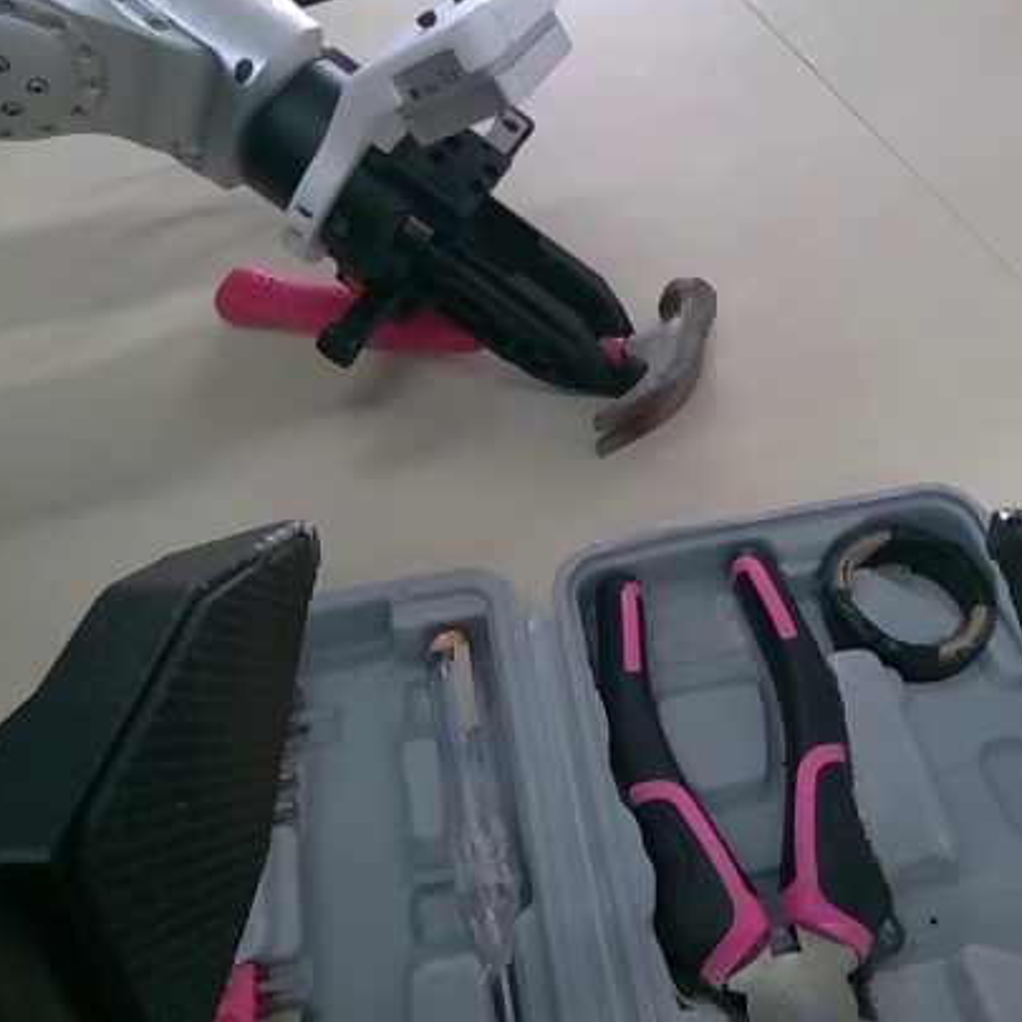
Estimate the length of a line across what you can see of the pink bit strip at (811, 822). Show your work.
Actual size ~ 3.9 cm
Edge pixels: (803, 758), (828, 938)
Size in pixels = sqrt((828 - 803)**2 + (938 - 758)**2) = 182 px
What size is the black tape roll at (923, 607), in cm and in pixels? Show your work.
Actual size ~ 4.5 cm
Edge pixels: (823, 563), (987, 636)
Size in pixels = sqrt((987 - 823)**2 + (636 - 563)**2) = 180 px
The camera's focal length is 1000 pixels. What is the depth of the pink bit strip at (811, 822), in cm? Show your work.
Depth = focal length * actual size / size in pixels = 1000 * 3.9 / 182 = 21.4 cm
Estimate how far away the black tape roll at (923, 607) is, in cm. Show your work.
Depth = focal length * actual size / size in pixels = 1000 * 4.5 / 180 = 25.0 cm
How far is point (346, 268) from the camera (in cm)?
31.9
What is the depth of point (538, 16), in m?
0.273
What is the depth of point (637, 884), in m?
0.218
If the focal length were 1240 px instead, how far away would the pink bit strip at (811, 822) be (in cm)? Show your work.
Depth = focal length * actual size / size in pixels = 1240 * 3.9 / 182 = 26.6 cm
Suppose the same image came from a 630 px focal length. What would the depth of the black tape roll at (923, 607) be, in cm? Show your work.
Depth = focal length * actual size / size in pixels = 630 * 4.5 / 180 = 15.8 cm
